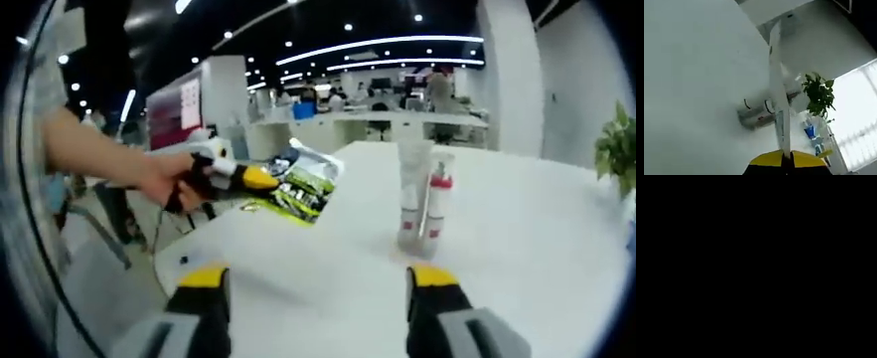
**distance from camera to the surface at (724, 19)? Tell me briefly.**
Somewhere near 21.4 inches.

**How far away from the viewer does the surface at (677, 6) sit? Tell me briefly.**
I'd say 10.8 inches.

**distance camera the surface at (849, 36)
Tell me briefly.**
I'd estimate 98.0 inches.

